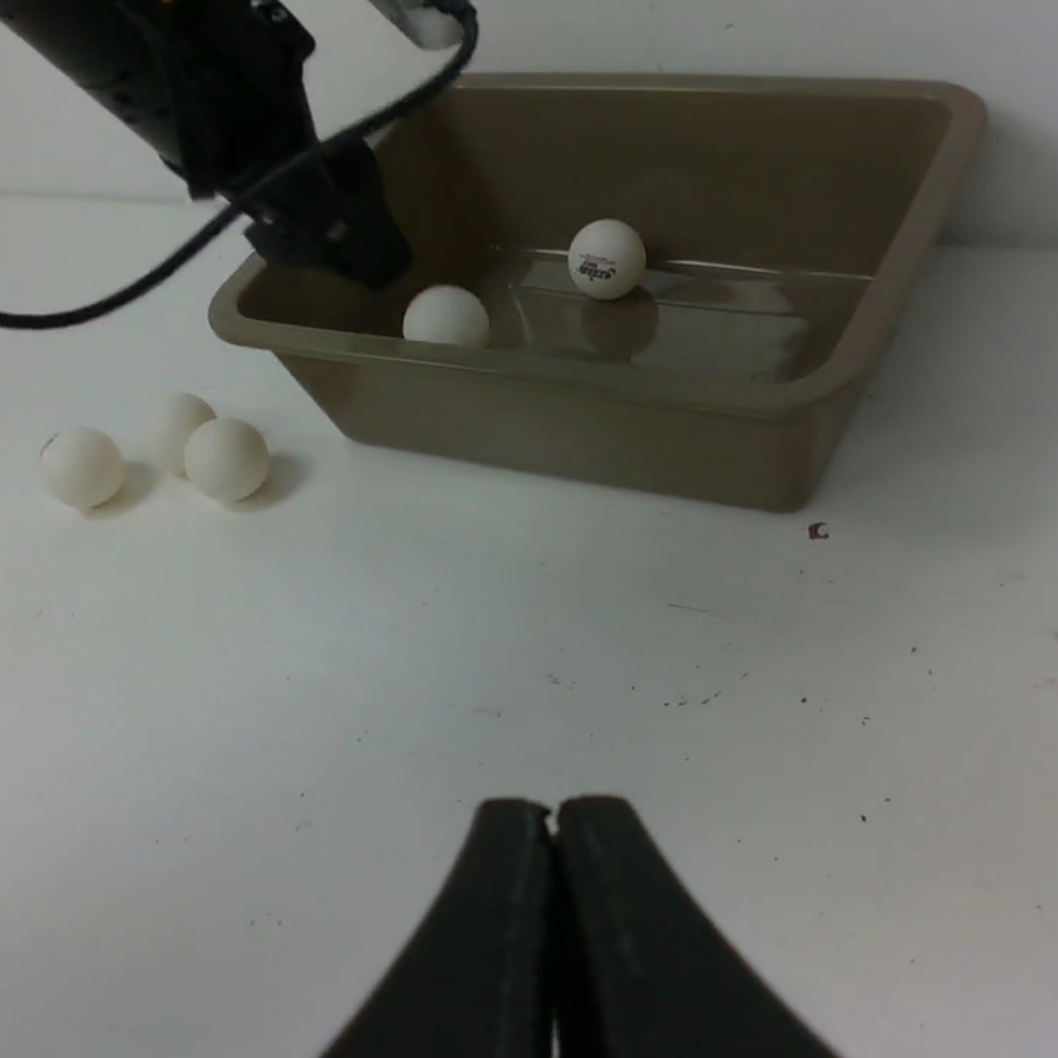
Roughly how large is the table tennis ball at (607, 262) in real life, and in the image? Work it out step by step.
Real size ≈ 4.0 cm
Edge pixels: (607, 219), (607, 299)
Size in pixels = 299 - 219 = 80 px
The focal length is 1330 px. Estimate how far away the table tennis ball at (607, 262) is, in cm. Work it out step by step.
Distance from the camera = focal length · real size / size in pixels = 1330 · 4.0 / 80 = 66.5 cm
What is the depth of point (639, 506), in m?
0.588
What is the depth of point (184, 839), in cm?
51.9
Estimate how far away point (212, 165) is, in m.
0.479
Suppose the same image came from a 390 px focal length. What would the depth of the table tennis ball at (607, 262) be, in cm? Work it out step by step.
Distance from the camera = focal length · real size / size in pixels = 390 · 4.0 / 80 = 19.5 cm
